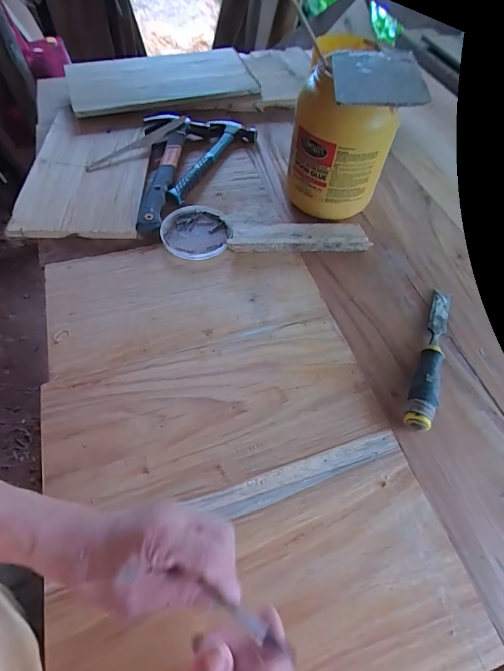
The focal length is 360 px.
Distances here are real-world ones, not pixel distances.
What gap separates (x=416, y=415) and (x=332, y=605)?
224mm

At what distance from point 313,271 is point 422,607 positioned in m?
0.452

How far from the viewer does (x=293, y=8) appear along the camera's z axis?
2057 millimetres

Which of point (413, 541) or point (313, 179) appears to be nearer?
point (413, 541)

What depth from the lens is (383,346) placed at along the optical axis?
54.0 cm

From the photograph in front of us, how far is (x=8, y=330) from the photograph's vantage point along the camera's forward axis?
55.14 inches

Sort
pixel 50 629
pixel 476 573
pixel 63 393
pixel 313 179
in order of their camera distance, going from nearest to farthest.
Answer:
pixel 50 629 < pixel 476 573 < pixel 63 393 < pixel 313 179

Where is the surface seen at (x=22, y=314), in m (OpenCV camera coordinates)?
(-0.916, -0.085, 1.453)

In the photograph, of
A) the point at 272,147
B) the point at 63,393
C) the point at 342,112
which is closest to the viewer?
the point at 63,393

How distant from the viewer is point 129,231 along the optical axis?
0.613 metres

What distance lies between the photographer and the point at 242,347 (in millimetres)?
522

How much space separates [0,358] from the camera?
1344mm

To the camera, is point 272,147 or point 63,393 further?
point 272,147

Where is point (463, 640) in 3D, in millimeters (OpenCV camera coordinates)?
(206, 298, 355)

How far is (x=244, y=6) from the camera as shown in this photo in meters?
2.183

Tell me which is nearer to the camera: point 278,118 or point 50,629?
point 50,629

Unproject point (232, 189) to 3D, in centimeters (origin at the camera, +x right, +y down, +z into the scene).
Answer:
(-3.8, -28.3, 70.6)

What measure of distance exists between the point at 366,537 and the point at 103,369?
1.251 ft

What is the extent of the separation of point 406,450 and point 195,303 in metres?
0.356

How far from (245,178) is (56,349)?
0.473 metres

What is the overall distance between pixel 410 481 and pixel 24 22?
2.357 m

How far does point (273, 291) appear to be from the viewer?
0.576 meters

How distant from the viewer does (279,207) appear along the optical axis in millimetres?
693
